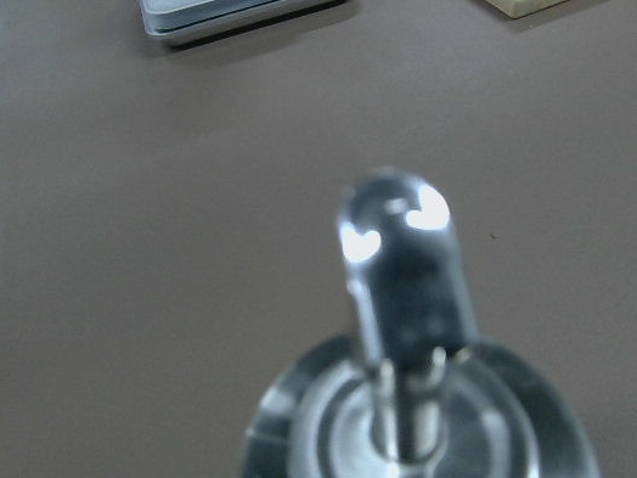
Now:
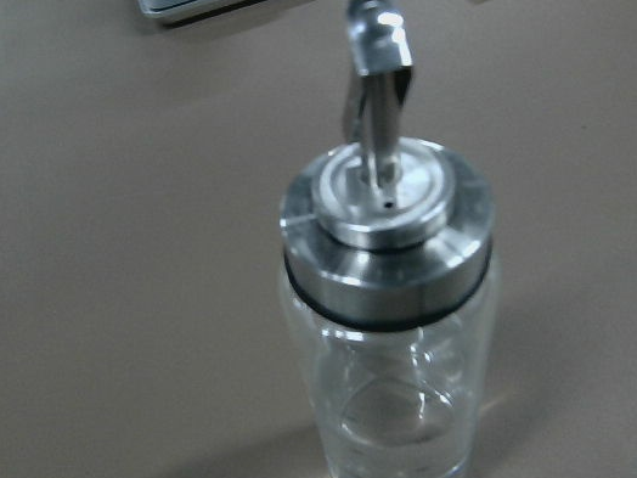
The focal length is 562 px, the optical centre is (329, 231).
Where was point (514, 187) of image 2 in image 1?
[563, 264]
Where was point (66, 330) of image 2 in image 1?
[28, 421]
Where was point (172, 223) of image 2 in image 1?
[160, 288]
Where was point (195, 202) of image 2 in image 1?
[188, 263]
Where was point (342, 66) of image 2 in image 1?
[363, 102]
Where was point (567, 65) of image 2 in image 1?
[623, 110]
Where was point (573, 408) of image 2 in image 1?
out of view
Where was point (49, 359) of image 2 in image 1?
[5, 459]
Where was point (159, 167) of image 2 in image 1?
[152, 216]
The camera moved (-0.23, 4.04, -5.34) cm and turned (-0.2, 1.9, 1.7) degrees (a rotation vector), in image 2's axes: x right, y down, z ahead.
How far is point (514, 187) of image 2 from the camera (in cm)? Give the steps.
In image 1: (563, 264)
Lens distortion: small
With the camera's turn undone = (563, 264) rotated by (0.2, -1.9, -1.7) degrees = (542, 255)
Disparity in y = 255 - 187 = 68 px
Pixels from centre = 255 - 231 = 24 px
Depth = (focal length · move down - pixels from centre · move ahead) / disparity = (562 · 4.04 - 24 · (-5.34)) / 68 = (2270.48 - (-128.16)) / 68 = 2398.64 / 68 = 35.3 cm
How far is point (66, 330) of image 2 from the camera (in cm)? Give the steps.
In image 1: (28, 421)
Lens distortion: small
With the camera's turn undone = (28, 421) rotated by (0.2, -1.9, -1.7) degrees = (10, 432)
Disparity in y = 432 - 330 = 102 px
Pixels from centre = 432 - 231 = 201 px
Depth = (focal length · move down - pixels from centre · move ahead) / disparity = (562 · 4.04 - 201 · (-5.34)) / 102 = (2270.48 - (-1073.34)) / 102 = 3343.82 / 102 = 32.8 cm
